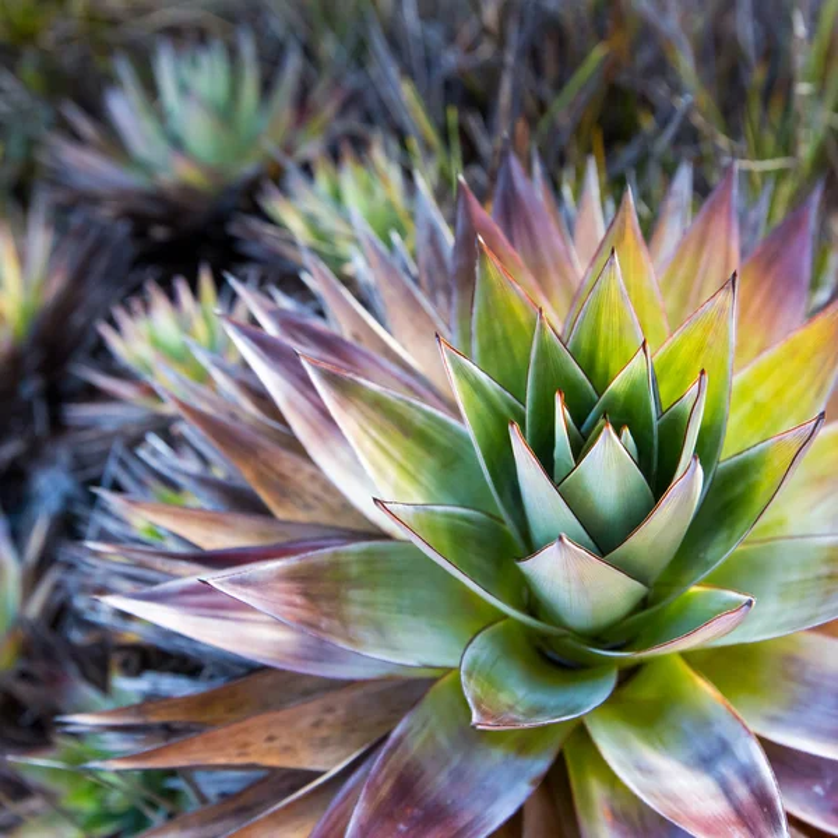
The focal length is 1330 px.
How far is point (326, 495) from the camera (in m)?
0.485
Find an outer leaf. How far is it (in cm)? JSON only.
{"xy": [292, 733], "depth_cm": 43.0}
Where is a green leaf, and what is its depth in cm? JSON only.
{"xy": [369, 602], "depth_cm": 42.3}
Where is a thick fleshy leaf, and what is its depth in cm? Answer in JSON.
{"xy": [247, 630], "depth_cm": 43.0}
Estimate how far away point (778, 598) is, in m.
0.416
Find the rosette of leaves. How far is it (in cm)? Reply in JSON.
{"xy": [189, 134], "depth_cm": 90.7}
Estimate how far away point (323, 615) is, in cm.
40.9
